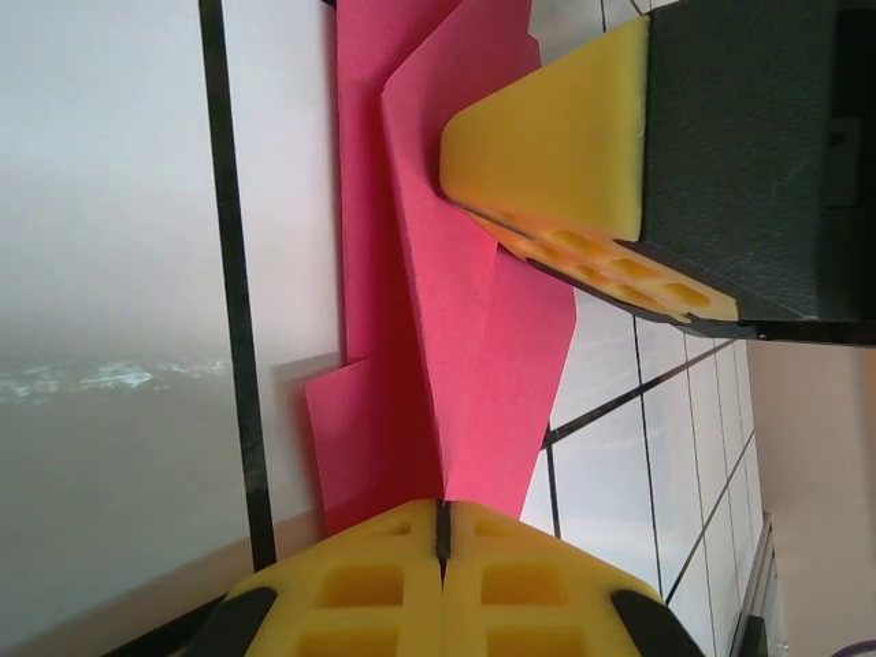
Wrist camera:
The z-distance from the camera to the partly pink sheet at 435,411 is 101 millimeters.
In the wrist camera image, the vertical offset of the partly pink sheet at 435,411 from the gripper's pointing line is 14 millimeters up.
